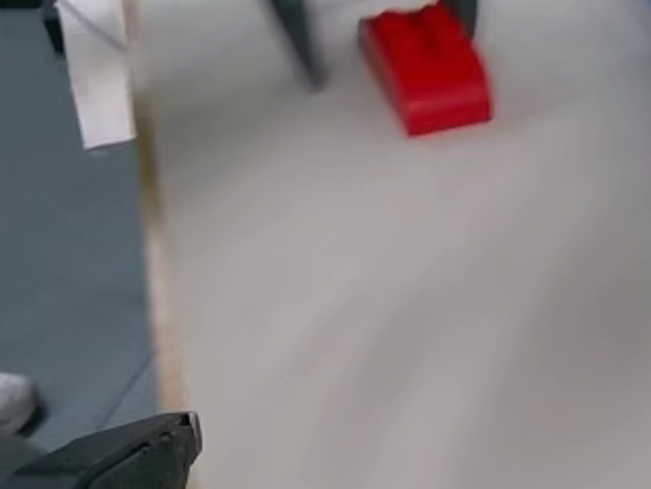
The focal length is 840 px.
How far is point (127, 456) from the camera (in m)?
0.083
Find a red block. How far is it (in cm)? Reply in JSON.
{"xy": [424, 60], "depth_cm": 28.8}
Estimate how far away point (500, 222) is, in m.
0.258
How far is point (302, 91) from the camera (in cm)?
30.2
